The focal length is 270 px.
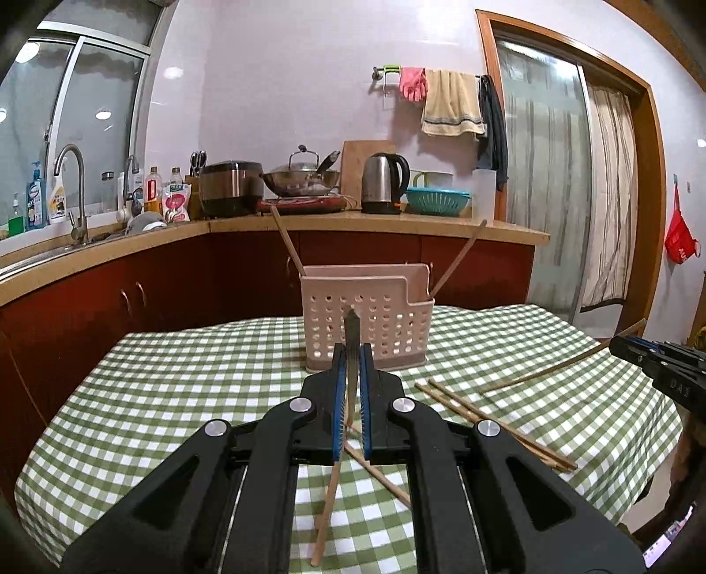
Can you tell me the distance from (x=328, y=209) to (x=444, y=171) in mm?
634

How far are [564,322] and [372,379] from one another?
0.658 meters

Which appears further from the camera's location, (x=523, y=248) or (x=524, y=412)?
(x=523, y=248)

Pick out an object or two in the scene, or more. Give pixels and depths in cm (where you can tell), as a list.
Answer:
- kettle (384, 183): 92.0 cm
- pink perforated caddy (366, 326)
- counter (441, 223): 71.8 cm
- towel (449, 108): 100.5 cm
- table (185, 389): 31.3 cm
- sink tap (82, 185)

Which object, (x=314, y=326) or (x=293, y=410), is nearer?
(x=293, y=410)

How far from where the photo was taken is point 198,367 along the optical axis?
14.66 inches

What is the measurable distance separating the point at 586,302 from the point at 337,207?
182.0 centimetres

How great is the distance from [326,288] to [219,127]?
1.551 meters

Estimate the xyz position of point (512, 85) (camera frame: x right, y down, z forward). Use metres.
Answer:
(0.998, -1.251, 1.138)

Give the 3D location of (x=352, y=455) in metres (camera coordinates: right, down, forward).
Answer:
(-0.001, 0.171, 0.237)

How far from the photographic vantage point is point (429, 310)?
373 mm

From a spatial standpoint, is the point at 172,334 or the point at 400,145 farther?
the point at 400,145

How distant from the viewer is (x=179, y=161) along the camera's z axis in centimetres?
122.2

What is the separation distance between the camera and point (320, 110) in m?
1.190

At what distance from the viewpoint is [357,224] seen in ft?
2.512

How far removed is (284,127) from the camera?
124.4 cm

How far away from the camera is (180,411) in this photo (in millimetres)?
271

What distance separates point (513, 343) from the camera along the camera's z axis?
44.6cm
